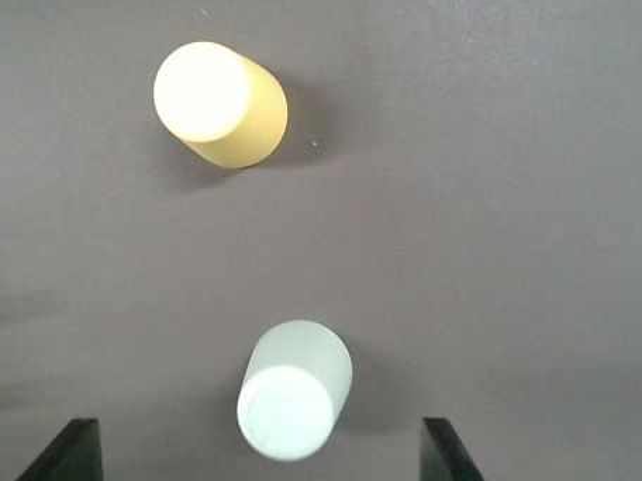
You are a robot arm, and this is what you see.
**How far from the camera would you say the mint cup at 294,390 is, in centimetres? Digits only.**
31

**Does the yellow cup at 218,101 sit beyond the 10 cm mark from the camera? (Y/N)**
Y

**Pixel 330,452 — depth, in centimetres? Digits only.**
40

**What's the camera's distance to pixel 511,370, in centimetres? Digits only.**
39

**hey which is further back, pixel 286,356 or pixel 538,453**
pixel 538,453

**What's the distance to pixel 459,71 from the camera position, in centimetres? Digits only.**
38

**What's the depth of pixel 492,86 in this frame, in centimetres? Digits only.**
37

